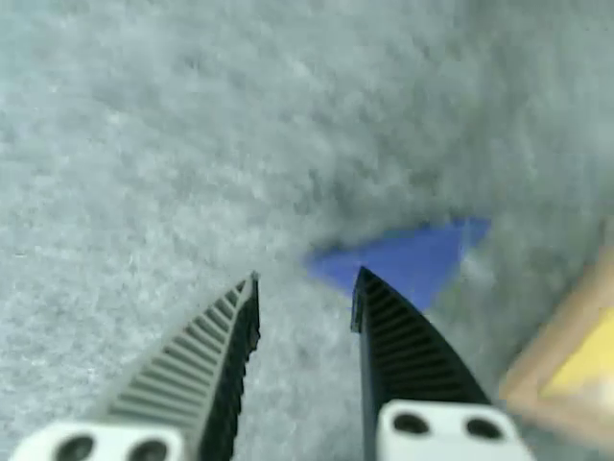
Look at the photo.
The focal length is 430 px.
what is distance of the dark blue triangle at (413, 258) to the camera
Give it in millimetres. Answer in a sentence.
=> In camera coordinates, the dark blue triangle at (413, 258) has a depth of 163 mm.
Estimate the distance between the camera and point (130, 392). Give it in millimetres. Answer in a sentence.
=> Judging by eye, point (130, 392) is 84 mm from the camera.
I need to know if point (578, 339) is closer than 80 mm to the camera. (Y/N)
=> N
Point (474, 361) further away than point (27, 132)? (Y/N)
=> Y
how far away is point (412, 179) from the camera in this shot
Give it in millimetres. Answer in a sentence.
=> The depth at point (412, 179) is 155 mm.
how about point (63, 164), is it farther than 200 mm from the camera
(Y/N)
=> N
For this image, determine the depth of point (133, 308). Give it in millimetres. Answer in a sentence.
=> The image puts point (133, 308) at a depth of 165 mm.
